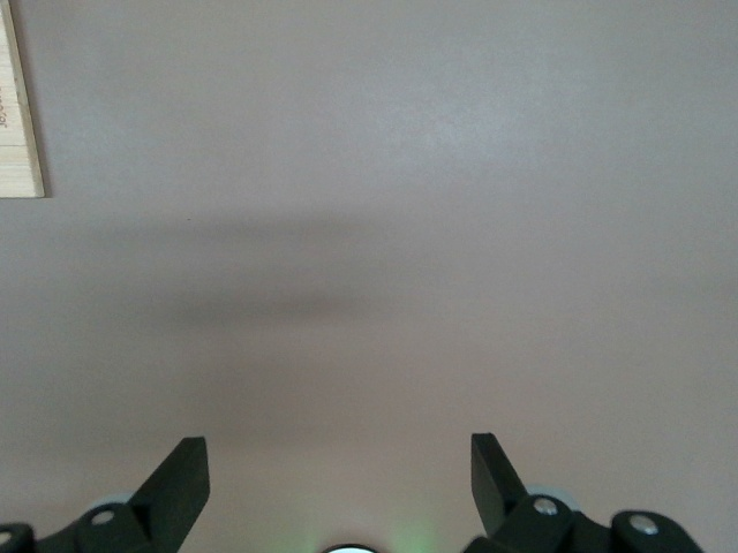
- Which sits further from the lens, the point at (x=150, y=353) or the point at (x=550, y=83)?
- the point at (x=150, y=353)
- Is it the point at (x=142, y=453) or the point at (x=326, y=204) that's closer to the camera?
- the point at (x=326, y=204)
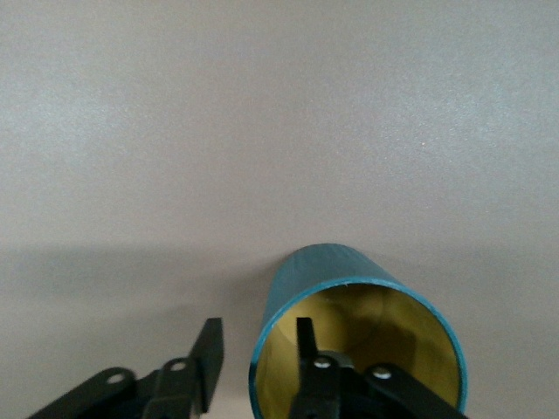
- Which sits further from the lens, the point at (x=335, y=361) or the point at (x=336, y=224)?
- the point at (x=336, y=224)
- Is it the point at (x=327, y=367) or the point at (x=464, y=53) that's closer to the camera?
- the point at (x=327, y=367)
